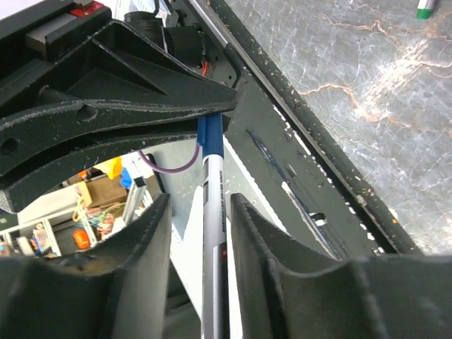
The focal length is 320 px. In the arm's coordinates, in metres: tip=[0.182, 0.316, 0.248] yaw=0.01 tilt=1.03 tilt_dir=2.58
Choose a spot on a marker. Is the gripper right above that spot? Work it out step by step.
Marker: pixel (427, 10)
Where the gripper would land: (427, 118)
Error right in the image: about -0.017 m
Error up in the image: about 0.085 m
Image right, in the arm's axes = (cos(yaw), sin(yaw)) = (cos(0.01), sin(0.01)) = (1.000, 0.010)
Image up, in the arm's axes = (-sin(yaw), cos(yaw)) = (-0.010, 1.000)
Move = error right * image right + error up * image up = -0.017 * (1.000, 0.010) + 0.085 * (-0.010, 1.000) = (-0.018, 0.085) m
Goal = tip + move = (0.182, 0.316) + (-0.018, 0.085) = (0.164, 0.401) m
Distance to move = sqrt((-0.018)^2 + 0.085^2) = 0.087 m
Lined up (within 0.02 m)? 0.087 >= 0.02, so no
